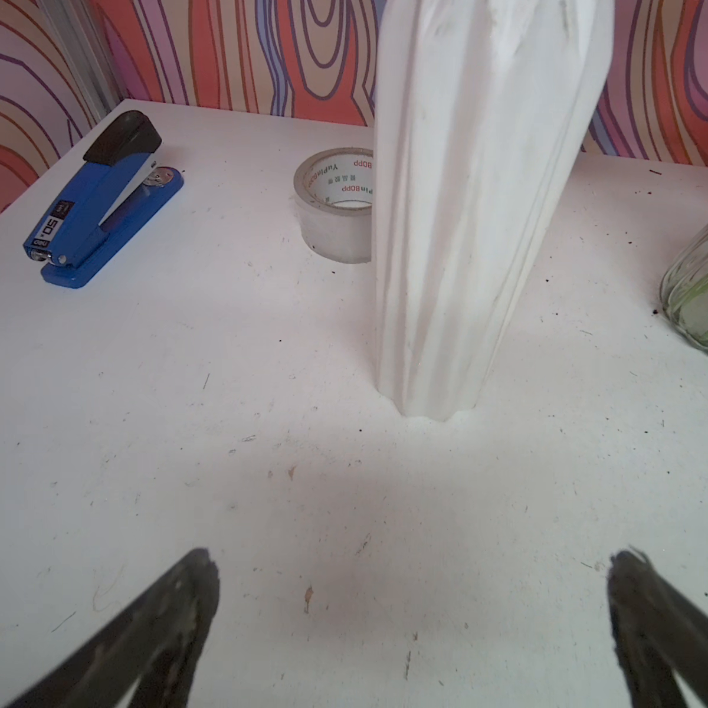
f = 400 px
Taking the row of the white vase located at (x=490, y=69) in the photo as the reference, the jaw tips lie below it.
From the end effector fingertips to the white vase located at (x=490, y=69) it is 12.6 centimeters.
